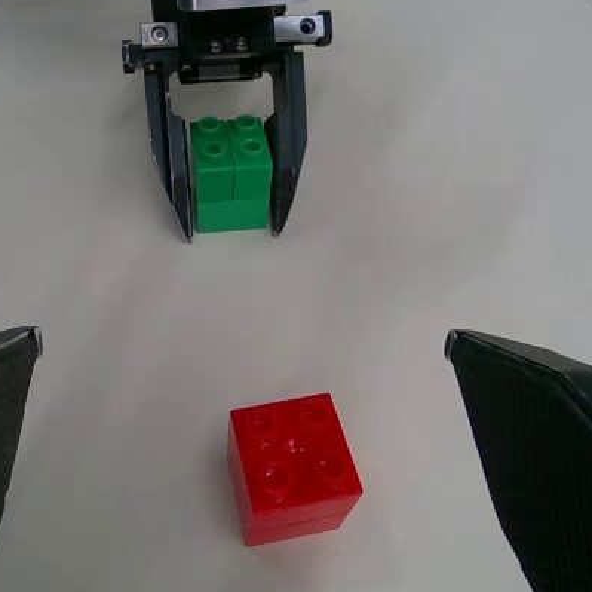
Which way, up or down in the image, would the red cube at 297,487 have to slide to end up at the green cube at 214,169?
Answer:
up
To reach where the green cube at 214,169 sits, must the red cube at 297,487 move closer to the camera or farther from the camera?
Answer:
farther
Is a gripper opening of 30 millimetres too small to fit around the green cube at 214,169? (Y/N)
Answer:
N
